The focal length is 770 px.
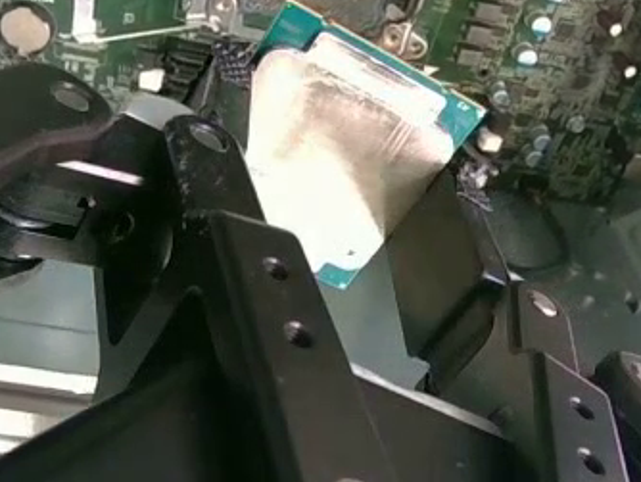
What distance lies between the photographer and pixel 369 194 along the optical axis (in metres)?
0.146

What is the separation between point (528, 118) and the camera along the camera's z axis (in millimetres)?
341

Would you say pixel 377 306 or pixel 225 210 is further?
pixel 377 306

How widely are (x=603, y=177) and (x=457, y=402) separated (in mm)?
282

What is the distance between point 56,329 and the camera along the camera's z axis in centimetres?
23.4

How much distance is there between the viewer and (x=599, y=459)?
3.49 inches

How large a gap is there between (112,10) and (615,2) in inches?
8.03

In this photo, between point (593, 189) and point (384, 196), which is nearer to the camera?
point (384, 196)

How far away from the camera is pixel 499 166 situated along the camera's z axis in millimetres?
357

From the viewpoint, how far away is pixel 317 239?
0.147 m

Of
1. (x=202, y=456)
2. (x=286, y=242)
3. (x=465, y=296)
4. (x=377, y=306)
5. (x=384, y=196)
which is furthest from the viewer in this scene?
(x=377, y=306)

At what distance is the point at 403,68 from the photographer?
142 millimetres

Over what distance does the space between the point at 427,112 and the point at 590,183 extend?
24.6cm

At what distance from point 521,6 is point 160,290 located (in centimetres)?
25.4

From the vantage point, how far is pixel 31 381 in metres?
0.220

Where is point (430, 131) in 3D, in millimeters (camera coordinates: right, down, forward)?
(21, -21, 144)

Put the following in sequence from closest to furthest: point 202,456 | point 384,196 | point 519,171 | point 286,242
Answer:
point 202,456
point 286,242
point 384,196
point 519,171

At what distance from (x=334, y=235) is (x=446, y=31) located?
0.192 m

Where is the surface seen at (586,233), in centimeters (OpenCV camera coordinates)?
(11.7, -0.4, 34.1)

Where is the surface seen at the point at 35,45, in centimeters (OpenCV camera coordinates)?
(-11.7, -8.0, 30.3)

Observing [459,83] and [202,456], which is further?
[459,83]

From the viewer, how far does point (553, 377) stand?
0.323 feet

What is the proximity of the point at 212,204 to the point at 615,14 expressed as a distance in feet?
0.863
